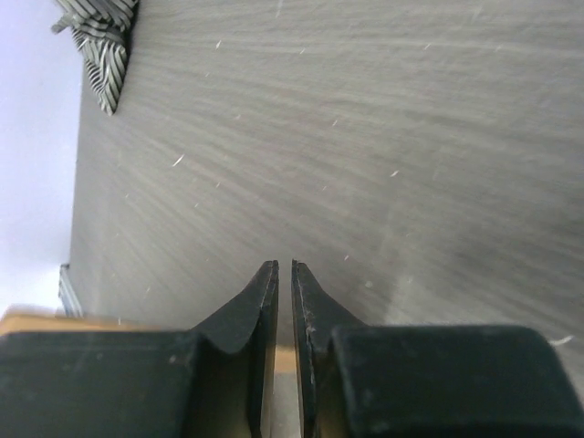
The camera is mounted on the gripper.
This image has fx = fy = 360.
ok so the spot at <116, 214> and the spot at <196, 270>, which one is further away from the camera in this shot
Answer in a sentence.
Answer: The spot at <116, 214> is the more distant one.
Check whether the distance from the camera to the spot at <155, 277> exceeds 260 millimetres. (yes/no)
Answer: yes
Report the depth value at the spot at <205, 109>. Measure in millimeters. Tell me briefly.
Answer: Roughly 333 millimetres.
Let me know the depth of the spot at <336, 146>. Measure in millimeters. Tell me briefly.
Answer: About 221 millimetres.
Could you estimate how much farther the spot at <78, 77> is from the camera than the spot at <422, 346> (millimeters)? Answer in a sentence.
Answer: Depth difference is 654 millimetres.
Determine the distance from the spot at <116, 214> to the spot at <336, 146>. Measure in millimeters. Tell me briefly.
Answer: 420 millimetres or so.
